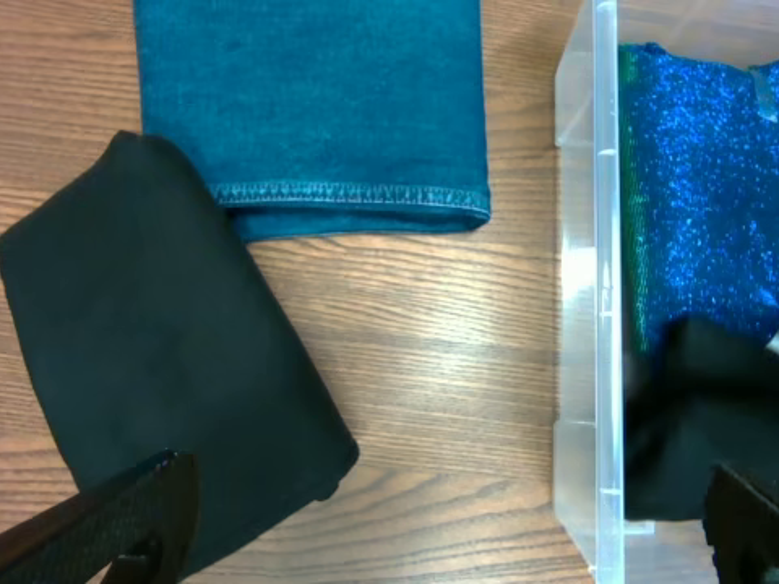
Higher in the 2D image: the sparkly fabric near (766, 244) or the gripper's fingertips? the sparkly fabric near (766, 244)
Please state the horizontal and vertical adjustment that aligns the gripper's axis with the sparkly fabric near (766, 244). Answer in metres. right: 0.214 / down: 0.054
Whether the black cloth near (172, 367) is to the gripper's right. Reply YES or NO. NO
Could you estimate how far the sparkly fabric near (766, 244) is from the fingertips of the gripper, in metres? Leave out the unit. 0.344
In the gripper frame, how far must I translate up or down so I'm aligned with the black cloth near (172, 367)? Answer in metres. down: 0.097
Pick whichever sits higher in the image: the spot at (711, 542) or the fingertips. the fingertips
